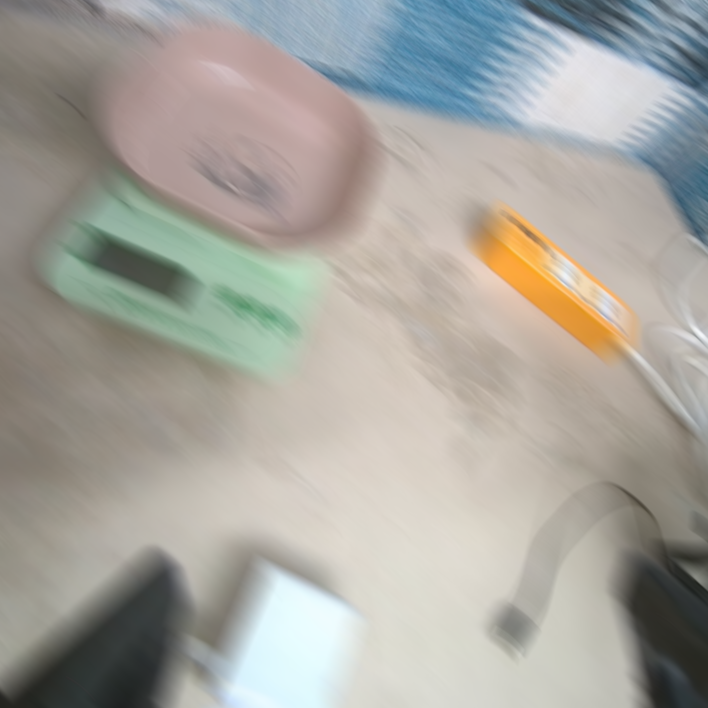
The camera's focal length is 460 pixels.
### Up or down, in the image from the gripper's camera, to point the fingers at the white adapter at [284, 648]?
Down

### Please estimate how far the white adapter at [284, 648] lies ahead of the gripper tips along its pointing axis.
57 mm

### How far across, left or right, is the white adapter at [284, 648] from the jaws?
54 mm to the left

